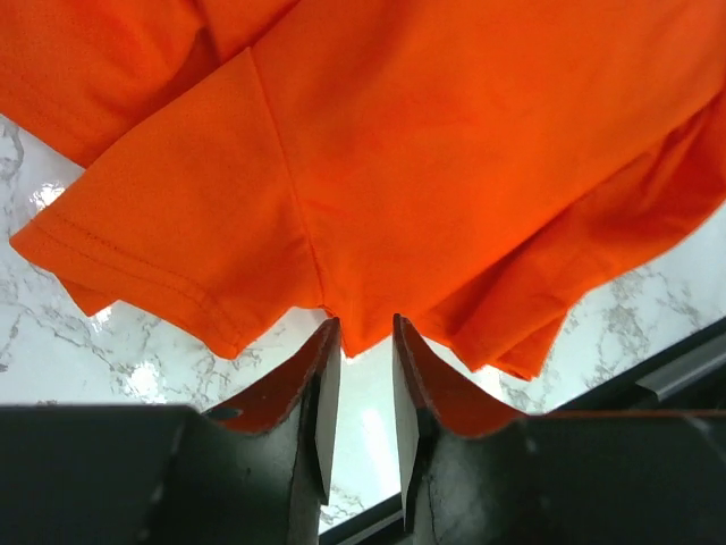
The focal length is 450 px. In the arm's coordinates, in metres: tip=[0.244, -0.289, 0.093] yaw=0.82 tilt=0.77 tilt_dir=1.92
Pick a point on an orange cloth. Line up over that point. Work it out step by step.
Orange cloth: pixel (452, 165)
Where the gripper would land: (315, 291)
Error right in the picture: about 0.066 m
Error up in the picture: about 0.056 m
Picture right, in the arm's axes = (cos(yaw), sin(yaw)) = (cos(0.82), sin(0.82)) = (0.682, 0.731)
Picture up, in the arm's axes = (-sin(yaw), cos(yaw)) = (-0.731, 0.682)
Move = error right * picture right + error up * picture up = 0.066 * (0.682, 0.731) + 0.056 * (-0.731, 0.682) = (0.004, 0.086) m
Goal = tip + move = (0.244, -0.289) + (0.004, 0.086) = (0.248, -0.203) m
Distance to move = sqrt(0.004^2 + 0.086^2) = 0.086 m
Lined up before the move (within 0.02 m)? 0.086 >= 0.02, so no
